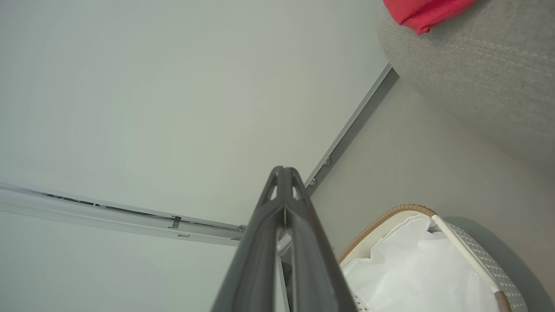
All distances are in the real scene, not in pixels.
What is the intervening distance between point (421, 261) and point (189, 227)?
0.76m

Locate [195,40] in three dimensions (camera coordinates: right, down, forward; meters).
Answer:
(-0.198, -0.280, 0.514)

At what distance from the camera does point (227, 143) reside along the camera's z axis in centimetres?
68.5

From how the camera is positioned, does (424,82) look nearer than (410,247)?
Yes

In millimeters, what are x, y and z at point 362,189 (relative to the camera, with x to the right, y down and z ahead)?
(268, 108, 662)

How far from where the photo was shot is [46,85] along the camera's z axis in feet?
1.64

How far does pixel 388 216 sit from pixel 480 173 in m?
0.20

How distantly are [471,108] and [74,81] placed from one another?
0.78 metres

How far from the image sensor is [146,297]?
0.56 meters

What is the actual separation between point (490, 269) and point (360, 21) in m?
0.57

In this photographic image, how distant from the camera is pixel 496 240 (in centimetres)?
34.8

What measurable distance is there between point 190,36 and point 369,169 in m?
0.62

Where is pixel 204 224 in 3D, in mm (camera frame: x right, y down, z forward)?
(-300, 289, 878)

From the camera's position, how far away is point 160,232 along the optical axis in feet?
2.34

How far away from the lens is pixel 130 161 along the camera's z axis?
66.5cm

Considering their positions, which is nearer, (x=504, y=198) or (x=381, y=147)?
(x=504, y=198)

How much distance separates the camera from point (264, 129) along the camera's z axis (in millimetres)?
678

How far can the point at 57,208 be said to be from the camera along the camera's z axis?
0.63 m

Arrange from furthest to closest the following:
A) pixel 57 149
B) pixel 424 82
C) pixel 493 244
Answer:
1. pixel 57 149
2. pixel 493 244
3. pixel 424 82

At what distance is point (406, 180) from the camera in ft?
1.76

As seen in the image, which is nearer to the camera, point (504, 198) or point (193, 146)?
point (504, 198)

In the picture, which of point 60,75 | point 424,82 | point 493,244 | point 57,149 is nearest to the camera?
point 424,82

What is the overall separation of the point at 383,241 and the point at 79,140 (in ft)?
2.73
